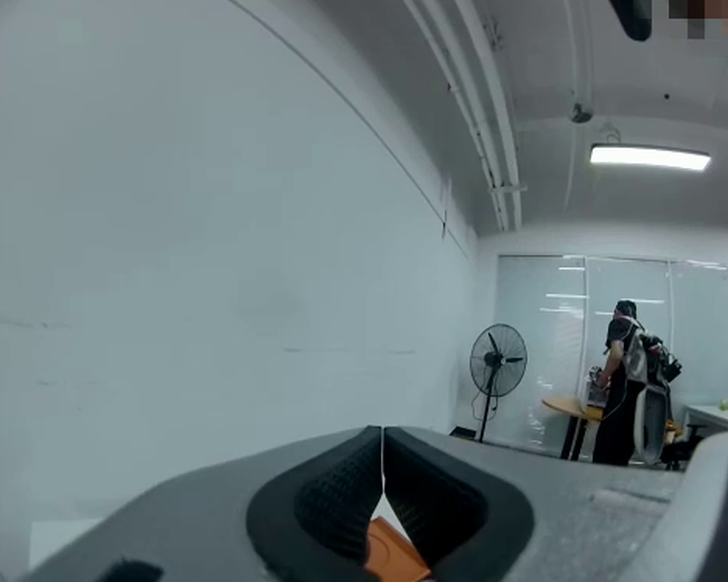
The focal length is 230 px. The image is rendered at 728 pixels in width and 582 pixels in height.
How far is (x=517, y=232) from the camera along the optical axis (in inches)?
103.26

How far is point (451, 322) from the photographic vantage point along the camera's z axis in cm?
204.4

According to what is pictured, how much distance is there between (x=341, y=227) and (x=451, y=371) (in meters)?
1.837

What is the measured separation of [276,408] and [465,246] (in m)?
2.401

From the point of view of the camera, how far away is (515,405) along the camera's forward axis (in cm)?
212.8

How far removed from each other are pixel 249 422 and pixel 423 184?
5.441 ft

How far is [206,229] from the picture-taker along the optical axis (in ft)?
1.731

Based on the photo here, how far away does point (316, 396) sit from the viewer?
791 mm

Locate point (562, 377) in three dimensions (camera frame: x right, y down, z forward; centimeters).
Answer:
(214.6, 89.9, 193.2)

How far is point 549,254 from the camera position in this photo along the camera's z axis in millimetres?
2336

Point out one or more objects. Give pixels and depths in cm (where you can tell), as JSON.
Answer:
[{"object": "container", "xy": [392, 557]}, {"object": "floor fan", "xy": [498, 358], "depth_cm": 208.1}, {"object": "person", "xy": [627, 378]}]

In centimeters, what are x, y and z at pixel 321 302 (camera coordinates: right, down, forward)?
(-15.2, 4.0, 82.9)

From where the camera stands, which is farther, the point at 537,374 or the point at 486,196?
the point at 486,196

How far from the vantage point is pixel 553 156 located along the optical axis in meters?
2.306

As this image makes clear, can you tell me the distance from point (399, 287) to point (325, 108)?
0.910m

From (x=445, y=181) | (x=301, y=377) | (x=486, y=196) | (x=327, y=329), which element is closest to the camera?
(x=301, y=377)

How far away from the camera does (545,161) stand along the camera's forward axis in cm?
243.3

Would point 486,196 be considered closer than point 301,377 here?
No
